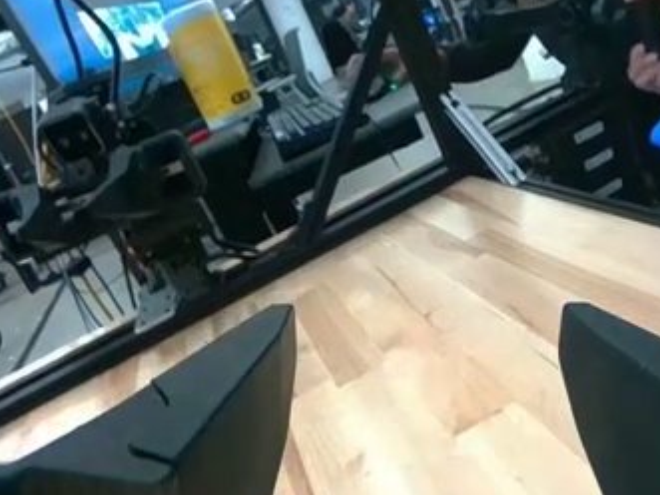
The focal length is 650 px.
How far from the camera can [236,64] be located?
1.161 m

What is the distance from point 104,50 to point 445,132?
607mm

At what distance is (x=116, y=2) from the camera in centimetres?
118.1

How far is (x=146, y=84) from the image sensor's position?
3.697 ft

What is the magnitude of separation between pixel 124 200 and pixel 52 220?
0.242ft

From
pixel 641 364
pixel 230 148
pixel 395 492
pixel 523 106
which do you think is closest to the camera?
pixel 641 364

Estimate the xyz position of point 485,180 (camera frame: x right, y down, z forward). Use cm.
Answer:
(18.9, -8.1, 77.0)

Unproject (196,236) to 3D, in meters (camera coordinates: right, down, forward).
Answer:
(-0.153, -0.013, 0.756)

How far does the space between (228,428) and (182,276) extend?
70.5 centimetres

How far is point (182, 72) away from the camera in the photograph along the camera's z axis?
116.8cm

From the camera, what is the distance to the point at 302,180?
3.529ft

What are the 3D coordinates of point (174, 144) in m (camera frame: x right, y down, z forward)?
(-0.134, -0.090, 0.567)

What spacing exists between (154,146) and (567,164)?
1.786ft

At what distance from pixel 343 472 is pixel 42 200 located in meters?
0.349

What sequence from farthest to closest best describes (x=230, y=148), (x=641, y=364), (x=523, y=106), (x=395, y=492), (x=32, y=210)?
(x=230, y=148)
(x=523, y=106)
(x=32, y=210)
(x=395, y=492)
(x=641, y=364)

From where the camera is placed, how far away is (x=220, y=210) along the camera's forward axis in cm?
111.6

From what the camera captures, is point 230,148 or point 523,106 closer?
point 523,106

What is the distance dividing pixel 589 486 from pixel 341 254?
1.565 feet

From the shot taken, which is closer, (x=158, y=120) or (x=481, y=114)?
(x=481, y=114)

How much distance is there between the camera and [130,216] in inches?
21.35

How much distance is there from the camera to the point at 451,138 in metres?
0.799

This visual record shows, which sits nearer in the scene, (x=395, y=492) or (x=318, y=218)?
(x=395, y=492)

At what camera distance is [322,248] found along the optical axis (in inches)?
31.06
